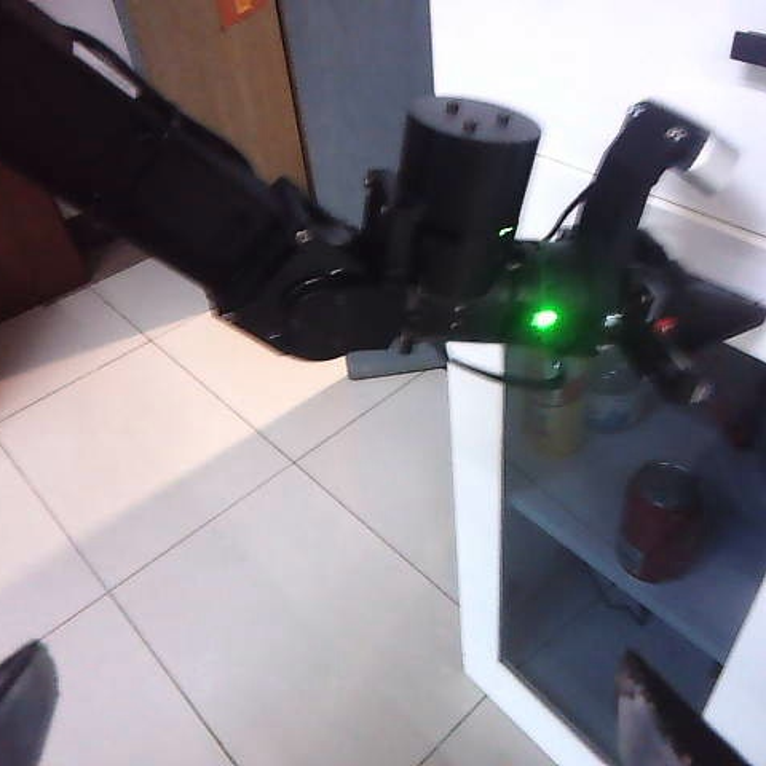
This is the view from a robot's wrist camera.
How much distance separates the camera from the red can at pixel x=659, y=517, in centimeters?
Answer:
63.3
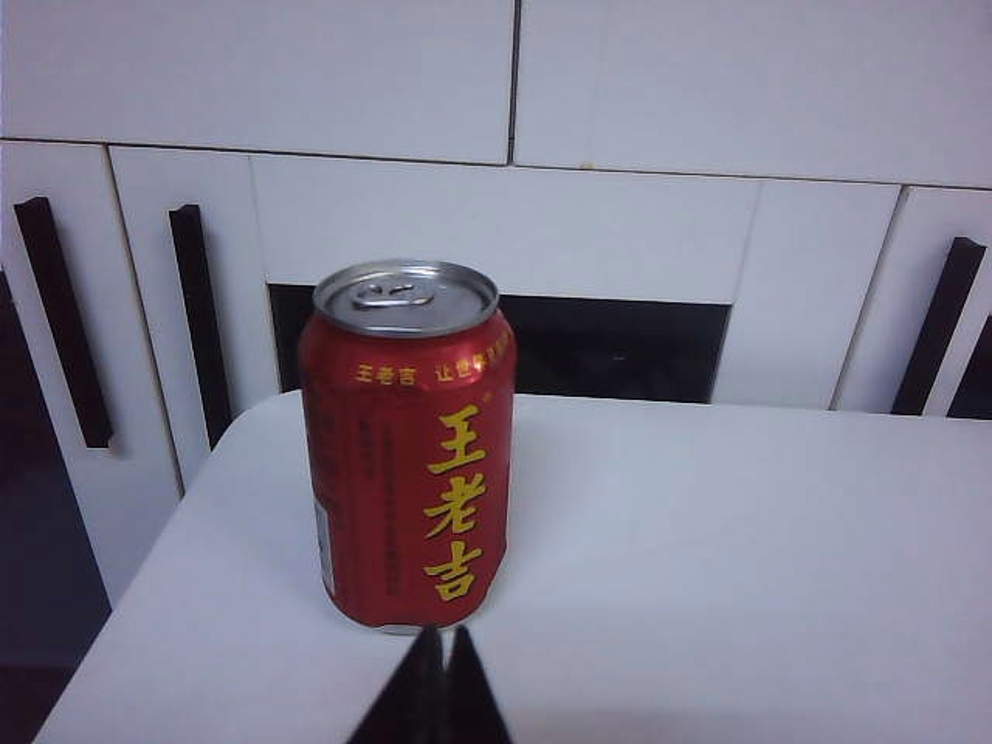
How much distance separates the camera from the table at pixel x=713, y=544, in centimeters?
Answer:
28.1
